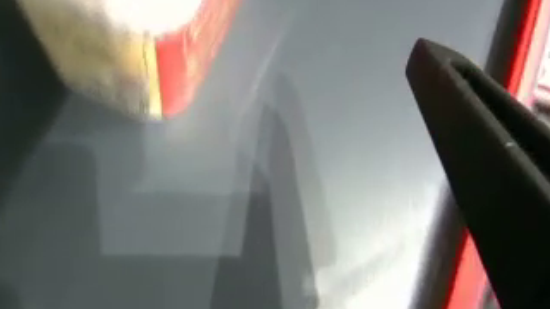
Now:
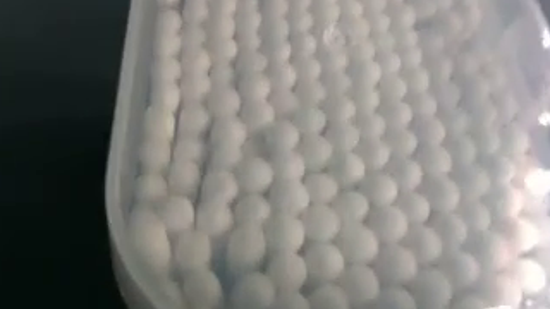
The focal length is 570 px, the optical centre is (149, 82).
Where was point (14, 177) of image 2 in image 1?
out of view
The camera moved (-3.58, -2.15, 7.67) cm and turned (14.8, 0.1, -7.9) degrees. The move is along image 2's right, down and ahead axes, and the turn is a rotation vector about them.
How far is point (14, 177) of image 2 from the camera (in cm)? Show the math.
In image 1: out of view, so can't triangulate
Depth ≈ 16.4 cm
